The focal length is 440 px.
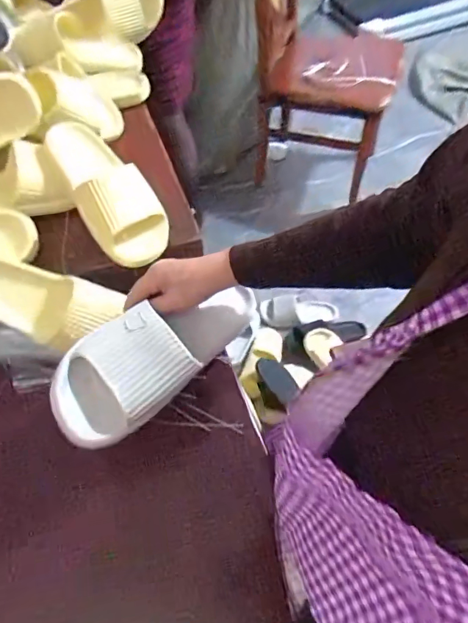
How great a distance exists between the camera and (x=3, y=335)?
0.572m

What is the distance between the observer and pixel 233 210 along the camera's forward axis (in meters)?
1.907

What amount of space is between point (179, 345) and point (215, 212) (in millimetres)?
1461

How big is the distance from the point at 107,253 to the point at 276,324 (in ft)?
3.086

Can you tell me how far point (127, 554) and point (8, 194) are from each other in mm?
546

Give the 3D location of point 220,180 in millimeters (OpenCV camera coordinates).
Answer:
(-68, -538, 1879)

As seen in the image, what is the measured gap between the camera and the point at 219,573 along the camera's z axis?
1.587ft

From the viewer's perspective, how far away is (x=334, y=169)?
2.019 m

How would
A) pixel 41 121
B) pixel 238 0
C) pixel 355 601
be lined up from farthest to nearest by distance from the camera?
pixel 238 0, pixel 41 121, pixel 355 601

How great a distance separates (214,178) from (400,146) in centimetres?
88.9

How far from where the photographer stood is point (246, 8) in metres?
1.537

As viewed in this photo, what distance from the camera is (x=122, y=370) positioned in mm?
439

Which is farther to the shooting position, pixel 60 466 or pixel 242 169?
pixel 242 169

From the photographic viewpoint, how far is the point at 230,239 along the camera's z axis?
1855 millimetres

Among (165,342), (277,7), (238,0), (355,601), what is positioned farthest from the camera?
(277,7)

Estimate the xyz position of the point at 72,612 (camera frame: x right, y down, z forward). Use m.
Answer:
(-0.174, 0.323, 0.431)

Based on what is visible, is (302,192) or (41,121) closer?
(41,121)

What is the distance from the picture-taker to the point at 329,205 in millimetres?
2114

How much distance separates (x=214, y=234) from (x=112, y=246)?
4.112 feet

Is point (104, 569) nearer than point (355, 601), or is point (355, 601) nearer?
point (355, 601)

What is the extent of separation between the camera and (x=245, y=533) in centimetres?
51.7

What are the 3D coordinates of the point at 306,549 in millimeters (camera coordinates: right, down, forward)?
(41, 139, 250)

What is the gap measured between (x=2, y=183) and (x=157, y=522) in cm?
54.0
